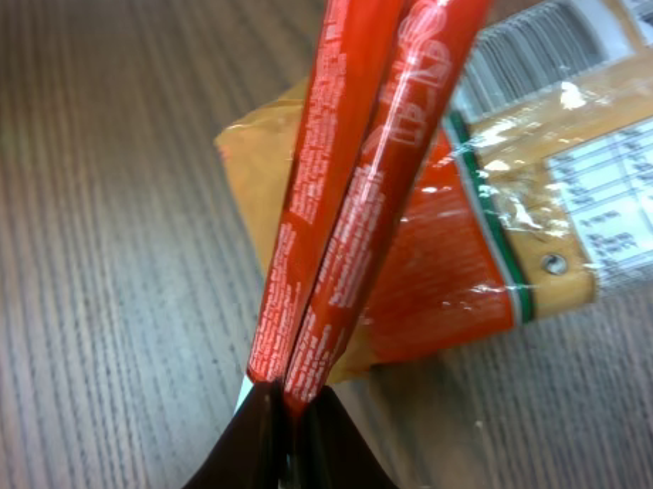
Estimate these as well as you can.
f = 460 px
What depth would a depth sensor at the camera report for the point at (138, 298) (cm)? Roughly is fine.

18 cm

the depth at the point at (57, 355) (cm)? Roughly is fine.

18 cm

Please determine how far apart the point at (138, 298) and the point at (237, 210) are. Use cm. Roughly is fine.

5 cm

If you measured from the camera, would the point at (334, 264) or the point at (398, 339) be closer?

The point at (334, 264)

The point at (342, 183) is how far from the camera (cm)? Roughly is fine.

8 cm

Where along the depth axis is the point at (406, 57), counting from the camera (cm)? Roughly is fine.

7 cm

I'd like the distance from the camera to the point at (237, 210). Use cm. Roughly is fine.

17 cm

